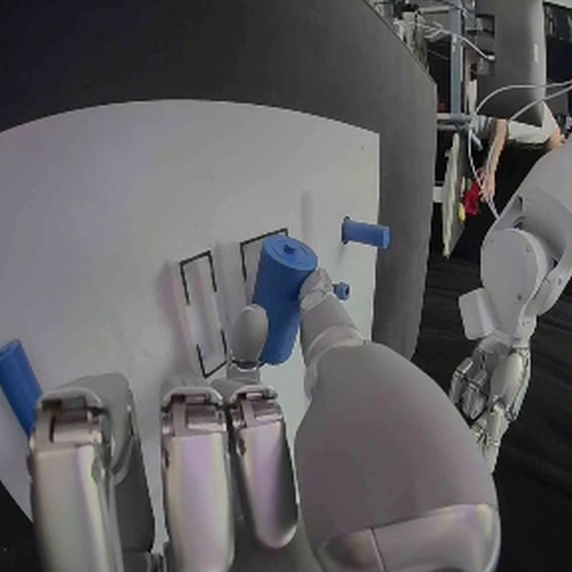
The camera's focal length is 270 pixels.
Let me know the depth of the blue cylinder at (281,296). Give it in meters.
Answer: about 0.145 meters
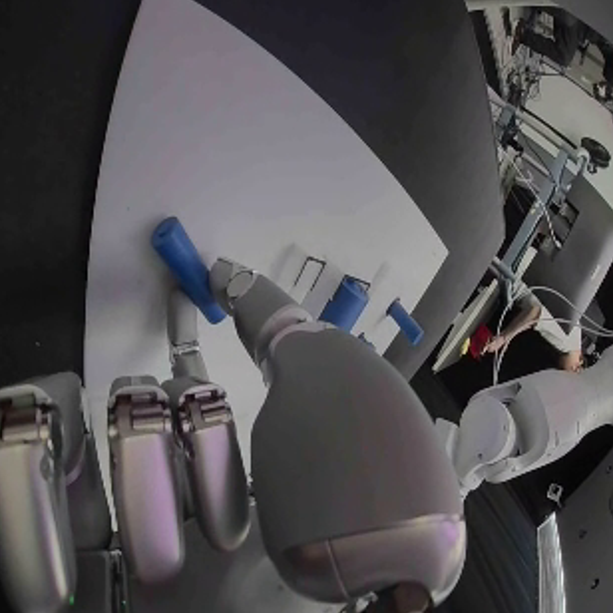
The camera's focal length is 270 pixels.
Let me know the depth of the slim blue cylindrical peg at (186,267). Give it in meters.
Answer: about 0.111 meters
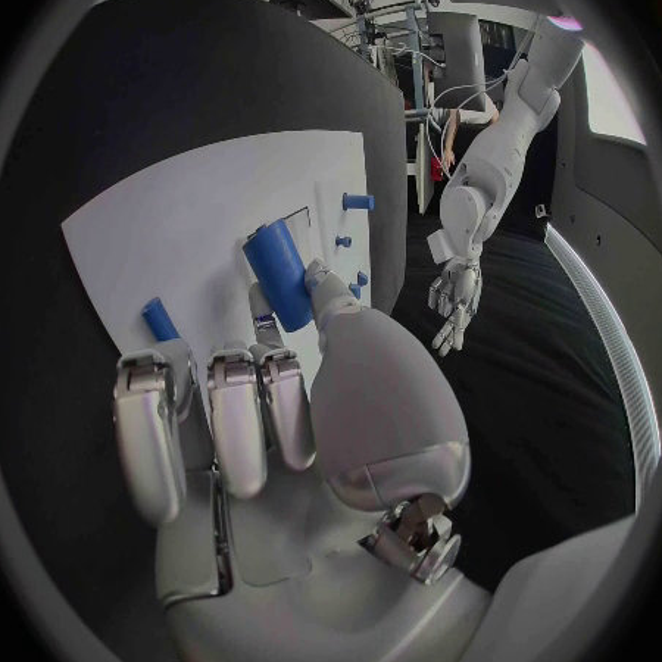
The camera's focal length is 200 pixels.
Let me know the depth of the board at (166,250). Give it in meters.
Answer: about 0.100 meters
